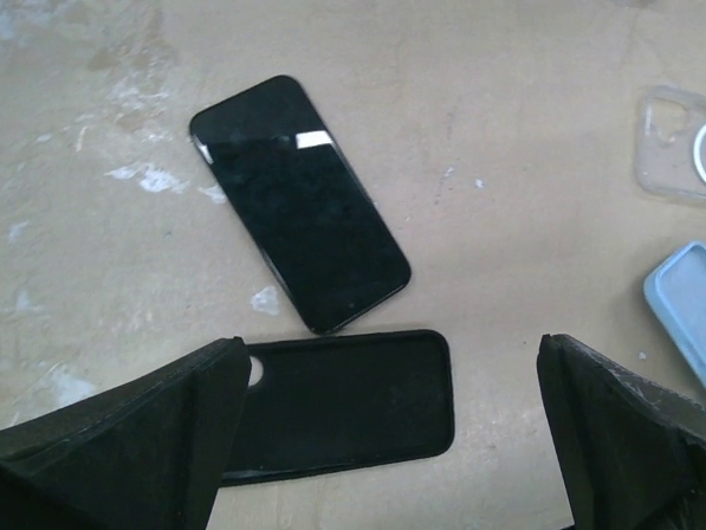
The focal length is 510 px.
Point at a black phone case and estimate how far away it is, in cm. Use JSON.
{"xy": [349, 400], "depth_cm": 29.6}
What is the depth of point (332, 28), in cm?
31.4
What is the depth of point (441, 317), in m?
0.318
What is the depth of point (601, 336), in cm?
34.4
